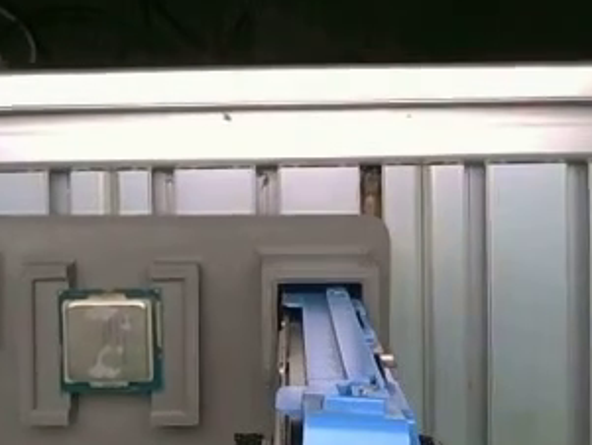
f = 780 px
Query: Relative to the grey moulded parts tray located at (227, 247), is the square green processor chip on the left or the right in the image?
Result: Left.
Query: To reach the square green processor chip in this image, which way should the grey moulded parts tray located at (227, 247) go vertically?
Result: Down.
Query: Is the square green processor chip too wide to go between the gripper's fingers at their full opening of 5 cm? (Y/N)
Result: N.
